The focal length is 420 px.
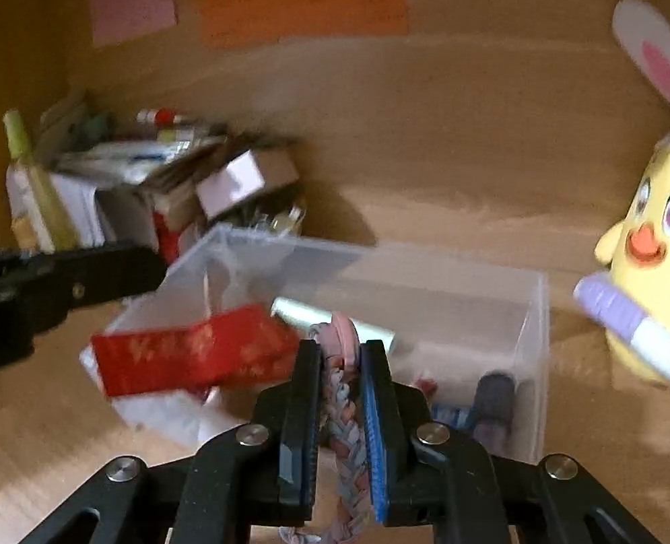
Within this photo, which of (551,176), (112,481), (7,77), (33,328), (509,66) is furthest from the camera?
(7,77)

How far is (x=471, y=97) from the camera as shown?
1.016ft

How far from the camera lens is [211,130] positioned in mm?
397

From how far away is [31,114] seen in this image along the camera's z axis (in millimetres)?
412

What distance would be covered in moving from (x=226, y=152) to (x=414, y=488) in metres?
0.339

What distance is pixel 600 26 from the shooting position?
0.229 metres

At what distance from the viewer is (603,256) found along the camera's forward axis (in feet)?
1.028

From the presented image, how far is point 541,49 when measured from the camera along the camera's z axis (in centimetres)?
26.2

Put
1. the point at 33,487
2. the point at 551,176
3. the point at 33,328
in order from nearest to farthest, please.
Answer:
1. the point at 33,328
2. the point at 33,487
3. the point at 551,176

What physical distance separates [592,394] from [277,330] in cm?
22.7

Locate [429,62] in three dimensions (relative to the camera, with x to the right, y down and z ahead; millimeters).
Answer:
(78, -171, 305)

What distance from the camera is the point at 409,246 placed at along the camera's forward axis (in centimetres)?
41.3

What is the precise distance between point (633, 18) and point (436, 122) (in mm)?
194

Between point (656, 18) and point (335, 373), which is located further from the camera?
point (656, 18)

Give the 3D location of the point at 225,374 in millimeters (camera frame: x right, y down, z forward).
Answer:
(-61, 58, 222)

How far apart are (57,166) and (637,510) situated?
0.576 m

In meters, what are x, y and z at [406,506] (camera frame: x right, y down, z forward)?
(0.013, 0.044, 0.068)

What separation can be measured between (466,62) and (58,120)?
0.452m

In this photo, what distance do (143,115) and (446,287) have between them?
38.9 centimetres

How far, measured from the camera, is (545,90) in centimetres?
28.0

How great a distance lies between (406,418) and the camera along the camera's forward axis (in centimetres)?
8.9

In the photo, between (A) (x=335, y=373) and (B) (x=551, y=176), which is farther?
(B) (x=551, y=176)

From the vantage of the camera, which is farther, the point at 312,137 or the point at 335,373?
the point at 312,137
